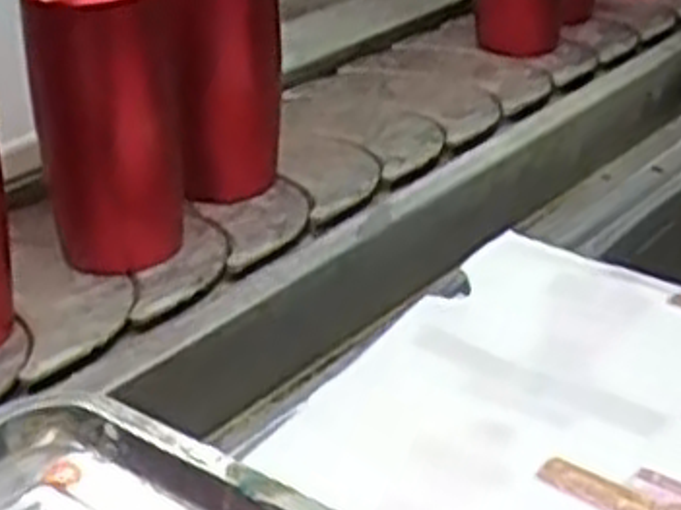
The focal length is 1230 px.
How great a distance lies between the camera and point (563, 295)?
0.71 m

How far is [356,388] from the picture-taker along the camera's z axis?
0.63 metres

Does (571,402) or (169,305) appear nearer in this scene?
(571,402)

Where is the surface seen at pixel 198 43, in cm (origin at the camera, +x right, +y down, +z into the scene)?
(-9.4, -14.0, 81.4)

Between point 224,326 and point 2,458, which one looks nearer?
point 2,458

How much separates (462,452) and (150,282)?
9.24 inches

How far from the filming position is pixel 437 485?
0.58m

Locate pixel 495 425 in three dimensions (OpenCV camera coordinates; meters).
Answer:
(0.077, 0.085, 0.611)

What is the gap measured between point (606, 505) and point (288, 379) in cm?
22.9

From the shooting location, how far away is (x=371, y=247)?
761 millimetres

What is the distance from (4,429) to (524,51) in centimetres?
68.0

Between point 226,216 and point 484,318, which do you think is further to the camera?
point 226,216

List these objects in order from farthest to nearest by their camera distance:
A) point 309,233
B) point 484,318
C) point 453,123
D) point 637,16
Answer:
1. point 637,16
2. point 453,123
3. point 309,233
4. point 484,318

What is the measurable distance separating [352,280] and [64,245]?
0.18 m

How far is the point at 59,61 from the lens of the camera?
711 mm

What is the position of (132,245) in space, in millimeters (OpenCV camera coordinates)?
(-127, -6, 758)

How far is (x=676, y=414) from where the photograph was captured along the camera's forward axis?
61.2cm

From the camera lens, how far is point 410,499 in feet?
1.84

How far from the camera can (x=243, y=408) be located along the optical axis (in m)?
0.71

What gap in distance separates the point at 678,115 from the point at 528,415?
54.3 centimetres

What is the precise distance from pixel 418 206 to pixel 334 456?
0.25 meters

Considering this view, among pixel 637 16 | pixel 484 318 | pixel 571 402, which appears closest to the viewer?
pixel 571 402

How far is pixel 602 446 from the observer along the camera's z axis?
0.60m
